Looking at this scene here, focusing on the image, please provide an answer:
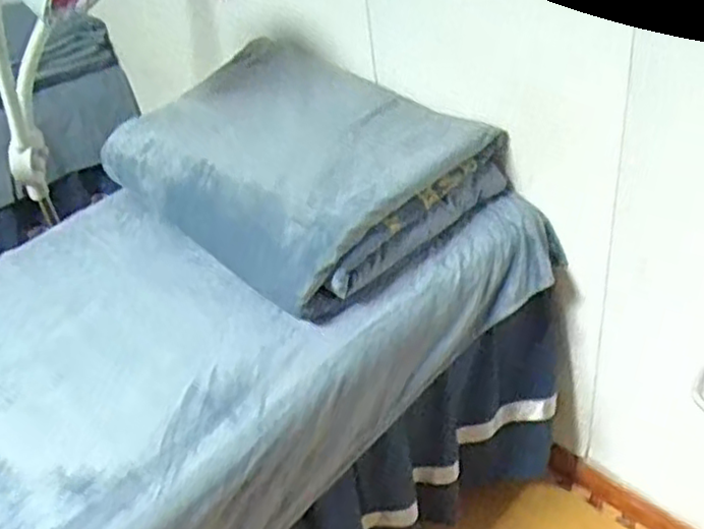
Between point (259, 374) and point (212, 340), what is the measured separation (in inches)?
4.99

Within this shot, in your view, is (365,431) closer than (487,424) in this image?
Yes

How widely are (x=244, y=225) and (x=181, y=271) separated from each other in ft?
0.564

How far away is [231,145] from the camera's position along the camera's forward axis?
1.172 m

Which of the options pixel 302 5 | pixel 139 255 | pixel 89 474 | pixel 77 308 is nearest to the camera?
pixel 89 474

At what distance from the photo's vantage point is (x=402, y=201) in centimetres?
106.3

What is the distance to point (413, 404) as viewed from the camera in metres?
1.131

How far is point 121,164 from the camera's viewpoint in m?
1.291

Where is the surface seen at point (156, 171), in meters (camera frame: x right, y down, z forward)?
(-0.326, -0.155, 1.224)

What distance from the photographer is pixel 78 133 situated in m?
2.071

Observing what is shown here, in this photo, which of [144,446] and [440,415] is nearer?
[144,446]

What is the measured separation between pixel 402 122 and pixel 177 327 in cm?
46.4

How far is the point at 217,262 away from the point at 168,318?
0.134m

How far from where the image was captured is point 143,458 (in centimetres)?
90.9

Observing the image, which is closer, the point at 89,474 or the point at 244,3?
the point at 89,474

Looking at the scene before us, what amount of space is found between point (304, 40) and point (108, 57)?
83.5 centimetres

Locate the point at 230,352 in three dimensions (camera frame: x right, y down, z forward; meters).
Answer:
(-0.169, 0.123, 1.024)

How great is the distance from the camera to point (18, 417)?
100.3cm

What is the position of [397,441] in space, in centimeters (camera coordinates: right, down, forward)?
(7.0, 27.2, 113.3)

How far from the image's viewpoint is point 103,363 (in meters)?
1.063

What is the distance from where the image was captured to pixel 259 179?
110.0cm

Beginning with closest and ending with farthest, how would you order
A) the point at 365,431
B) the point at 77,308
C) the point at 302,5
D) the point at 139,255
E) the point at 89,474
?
1. the point at 89,474
2. the point at 365,431
3. the point at 77,308
4. the point at 139,255
5. the point at 302,5

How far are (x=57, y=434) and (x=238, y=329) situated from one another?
0.274 metres
